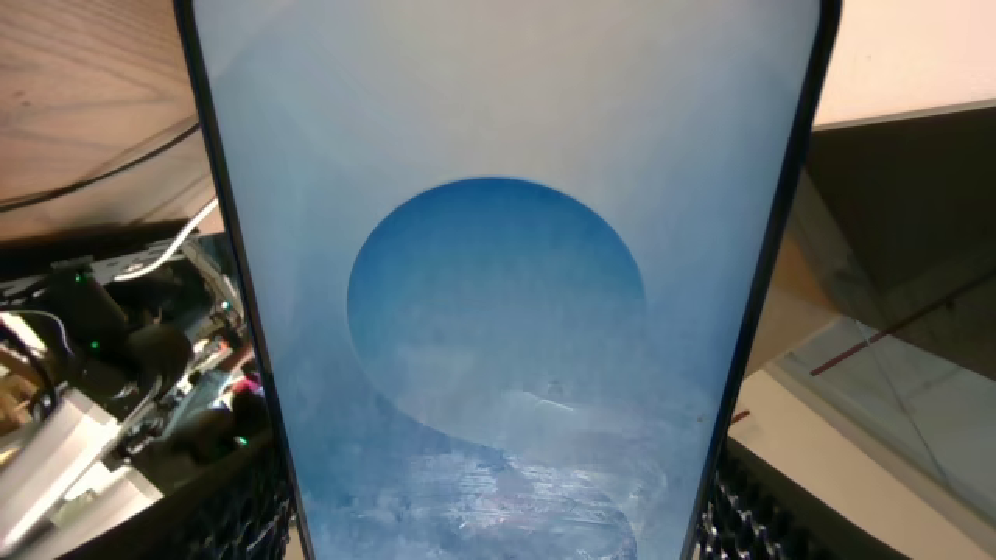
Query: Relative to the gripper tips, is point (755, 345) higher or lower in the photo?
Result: higher
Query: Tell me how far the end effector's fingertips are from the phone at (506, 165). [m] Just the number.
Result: 0.056
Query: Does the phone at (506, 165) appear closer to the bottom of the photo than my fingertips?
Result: no
